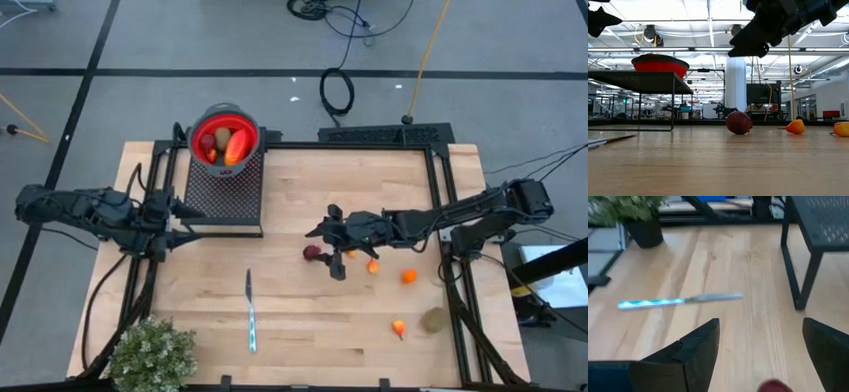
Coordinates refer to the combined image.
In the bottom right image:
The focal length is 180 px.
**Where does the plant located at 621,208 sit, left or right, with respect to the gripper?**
left

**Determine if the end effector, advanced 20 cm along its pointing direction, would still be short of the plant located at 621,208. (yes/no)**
yes

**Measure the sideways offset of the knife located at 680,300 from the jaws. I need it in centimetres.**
13.1 cm to the left

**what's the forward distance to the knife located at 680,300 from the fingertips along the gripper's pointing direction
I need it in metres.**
0.211 m

